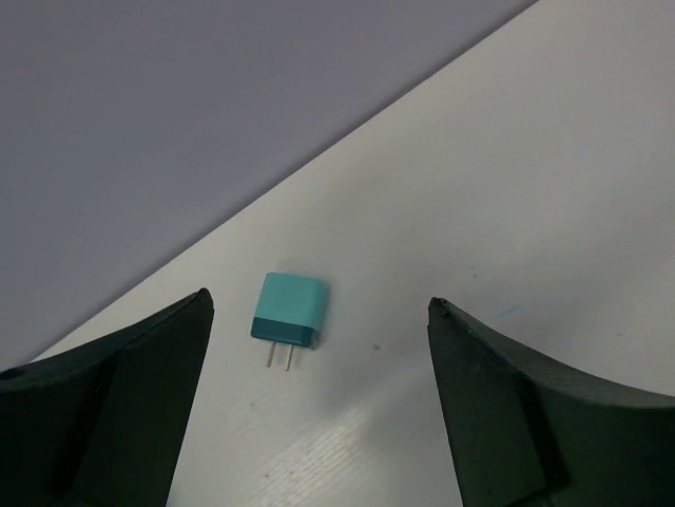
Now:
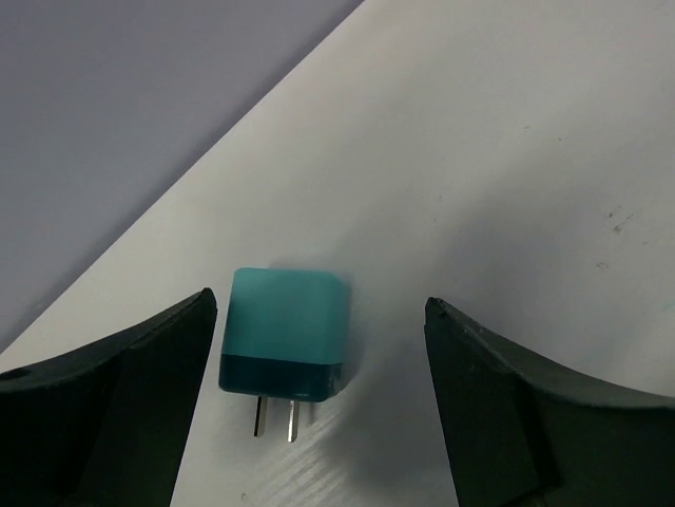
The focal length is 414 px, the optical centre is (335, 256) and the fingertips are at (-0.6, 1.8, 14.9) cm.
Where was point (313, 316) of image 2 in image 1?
[308, 300]
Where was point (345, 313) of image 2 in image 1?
[325, 303]
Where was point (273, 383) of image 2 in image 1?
[281, 335]
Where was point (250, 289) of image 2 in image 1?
[274, 283]
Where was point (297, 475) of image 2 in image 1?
[290, 395]
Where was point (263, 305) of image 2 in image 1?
[280, 292]
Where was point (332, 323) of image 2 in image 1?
[318, 307]
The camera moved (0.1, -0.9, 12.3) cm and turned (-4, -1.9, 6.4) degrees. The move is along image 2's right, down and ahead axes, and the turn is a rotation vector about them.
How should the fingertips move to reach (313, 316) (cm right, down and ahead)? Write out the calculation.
Match in image 1: (308, 300)
Lens distortion: small
Without the rotation = (308, 300) rotated by (4, 1.9, -6.4) degrees = (325, 273)
Disparity in y = 273 - 316 = -43 px
Pixels from centre = 273 - 256 = 17 px
Depth = (focal length * move down - pixels from centre * move ahead) / disparity = (414 * (-0.9) - 17 * 12.3) / (-43) = (-372.6 - 209.1) / (-43) = -581.7 / (-43) = 13.5 cm
Right of the camera = (x - centre x) * depth / focal length = (313 - 335) * 13.5 / 414 = -0.7 cm
Down from the camera = (y - centre y) * depth / focal length = (316 - 256) * 13.5 / 414 = 2.0 cm
Offset = (right, down, depth) - fingertips = (-0.7, 2.0, 13.5) - (-0.6, 1.8, 14.9) = (-0.1, 0.2, -1.4) cm
Is that point where the fingertips would close? yes
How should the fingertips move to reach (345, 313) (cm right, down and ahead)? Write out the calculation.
Match in image 1: (325, 303)
Lens distortion: small
Without the rotation = (325, 303) rotated by (4, 1.9, -6.4) degrees = (342, 274)
Disparity in y = 274 - 313 = -39 px
Pixels from centre = 274 - 256 = 18 px
Depth = (focal length * move down - pixels from centre * move ahead) / disparity = (414 * (-0.9) - 18 * 12.3) / (-39) = (-372.6 - 221.4) / (-39) = -594 / (-39) = 15.2 cm
Right of the camera = (x - centre x) * depth / focal length = (345 - 335) * 15.2 / 414 = 0.4 cm
Down from the camera = (y - centre y) * depth / focal length = (313 - 256) * 15.2 / 414 = 2.1 cm
Offset = (right, down, depth) - fingertips = (0.4, 2.1, 15.2) - (-0.6, 1.8, 14.9) = (1.0, 0.3, 0.3) cm
Is that point where the fingertips would close? yes
